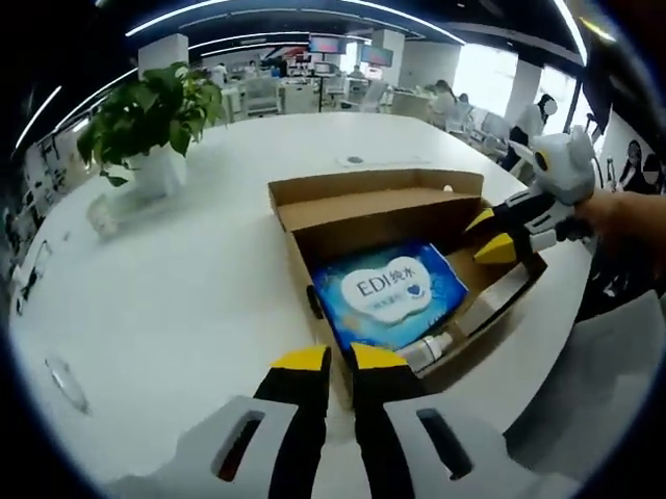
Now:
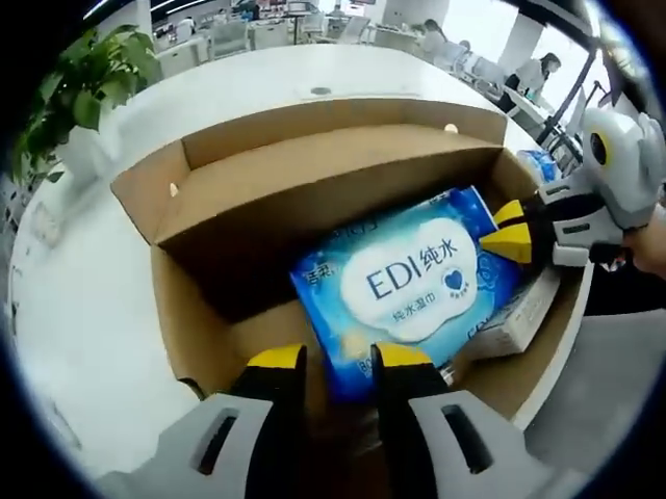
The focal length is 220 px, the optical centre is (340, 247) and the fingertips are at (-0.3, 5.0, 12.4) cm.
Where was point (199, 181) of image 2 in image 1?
[283, 212]
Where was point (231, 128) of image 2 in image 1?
[301, 183]
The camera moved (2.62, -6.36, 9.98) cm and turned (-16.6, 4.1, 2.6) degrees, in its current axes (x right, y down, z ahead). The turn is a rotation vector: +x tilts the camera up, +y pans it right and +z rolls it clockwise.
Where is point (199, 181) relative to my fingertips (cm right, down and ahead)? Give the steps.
In image 1: (283, 212)
Lens distortion: too large to triangulate
Depth by eye: about 14.0 cm
Right of the camera: about -11.1 cm
Down from the camera: about -5.2 cm
Offset = (right, down, depth) - fingertips = (-11.1, -5.2, 14.0) - (-0.3, 5.0, 12.4) = (-10.8, -10.2, 1.6) cm
Would the fingertips close on that exact spot? no
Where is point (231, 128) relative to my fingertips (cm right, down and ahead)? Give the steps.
In image 1: (301, 183)
Lens distortion: too large to triangulate
Depth by eye: about 18.2 cm
Right of the camera: about -11.3 cm
Down from the camera: about -12.3 cm
Offset = (right, down, depth) - fingertips = (-11.3, -12.3, 18.2) - (-0.3, 5.0, 12.4) = (-11.0, -17.3, 5.8) cm
Would the fingertips close on that exact spot? no
